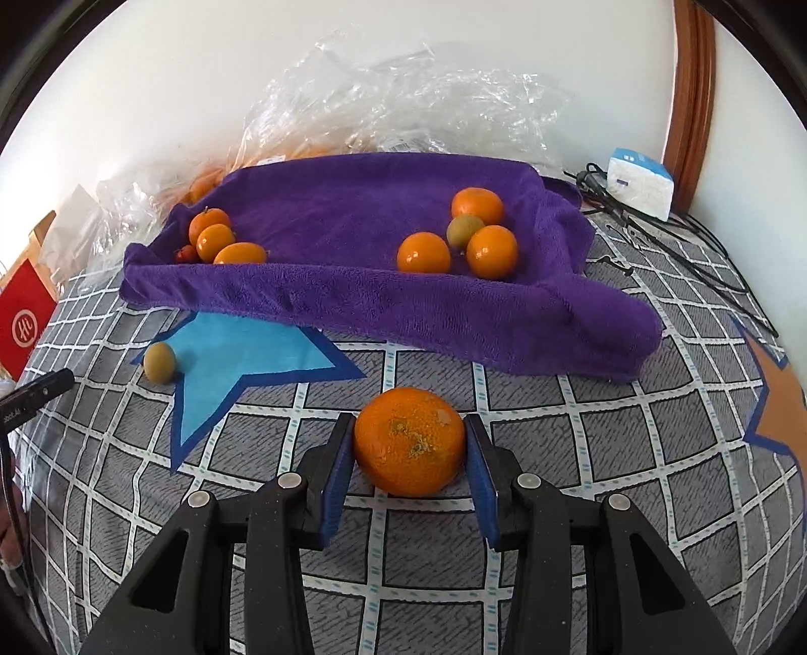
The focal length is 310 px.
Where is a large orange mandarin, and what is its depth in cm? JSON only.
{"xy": [409, 441], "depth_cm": 9.6}
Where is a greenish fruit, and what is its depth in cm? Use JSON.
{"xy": [464, 230], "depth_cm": 18.9}
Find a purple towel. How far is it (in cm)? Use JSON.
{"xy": [353, 298], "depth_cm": 14.8}
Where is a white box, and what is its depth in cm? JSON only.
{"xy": [639, 182], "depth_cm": 25.3}
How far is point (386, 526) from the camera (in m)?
0.101
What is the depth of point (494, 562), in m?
0.089
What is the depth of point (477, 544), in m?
0.094
